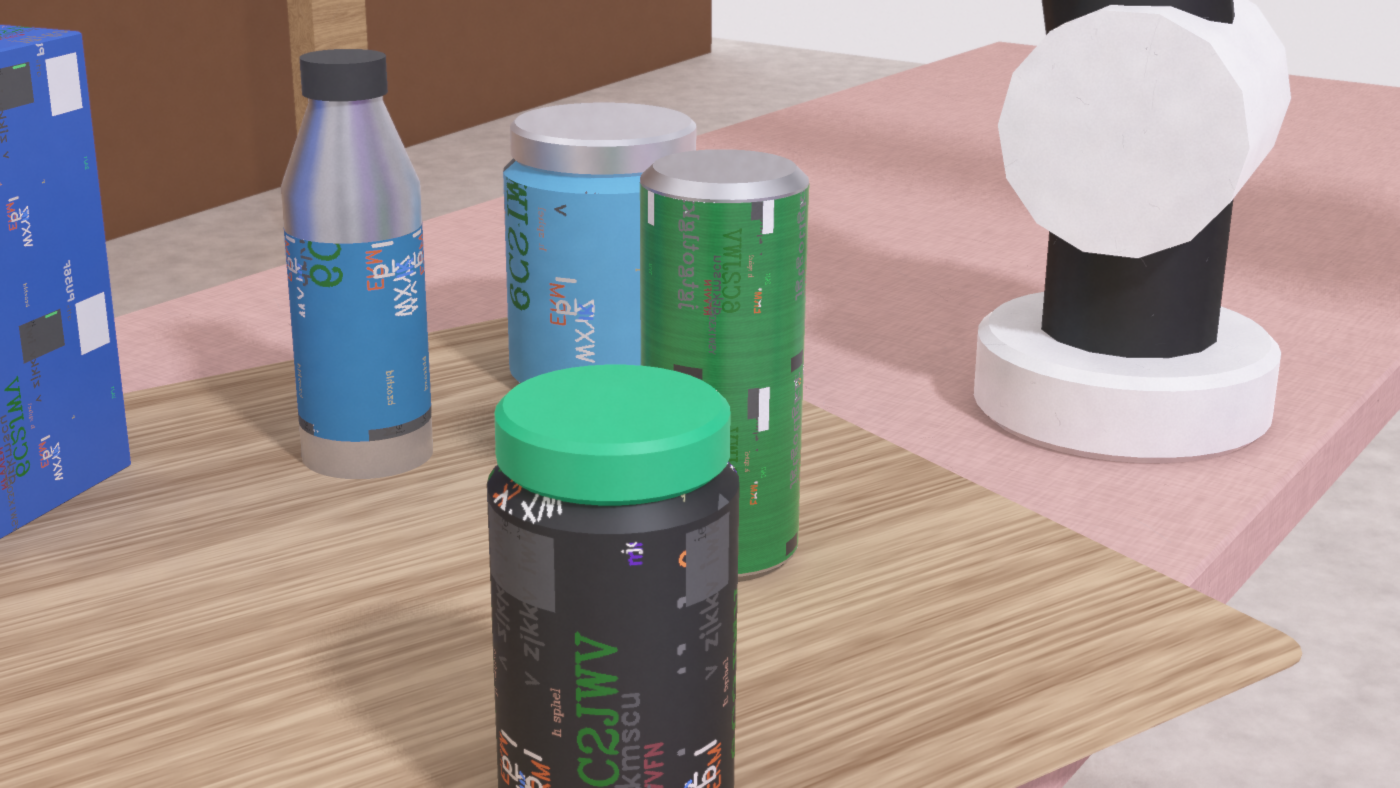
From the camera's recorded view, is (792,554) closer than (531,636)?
No

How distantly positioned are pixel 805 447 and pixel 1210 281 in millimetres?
169

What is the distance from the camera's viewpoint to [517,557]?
40.9 centimetres

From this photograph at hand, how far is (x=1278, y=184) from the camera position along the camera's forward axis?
3.578ft

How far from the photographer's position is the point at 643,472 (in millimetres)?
396

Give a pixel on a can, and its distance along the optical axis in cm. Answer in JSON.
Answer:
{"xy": [734, 318], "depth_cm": 54.6}

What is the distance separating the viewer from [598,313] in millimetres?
708

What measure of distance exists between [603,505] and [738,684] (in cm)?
14.0

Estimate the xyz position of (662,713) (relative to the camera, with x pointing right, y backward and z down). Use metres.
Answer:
(-0.009, -0.417, 0.075)

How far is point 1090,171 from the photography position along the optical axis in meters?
0.66

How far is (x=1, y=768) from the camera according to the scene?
478 millimetres

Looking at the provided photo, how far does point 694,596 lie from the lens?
1.349ft

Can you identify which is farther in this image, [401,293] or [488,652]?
[401,293]

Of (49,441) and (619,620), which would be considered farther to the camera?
(49,441)

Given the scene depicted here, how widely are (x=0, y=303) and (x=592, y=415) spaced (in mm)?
279

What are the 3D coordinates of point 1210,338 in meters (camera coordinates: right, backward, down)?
(0.201, -0.701, -0.022)

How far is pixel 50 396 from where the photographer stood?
24.48 inches

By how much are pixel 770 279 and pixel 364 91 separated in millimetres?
173
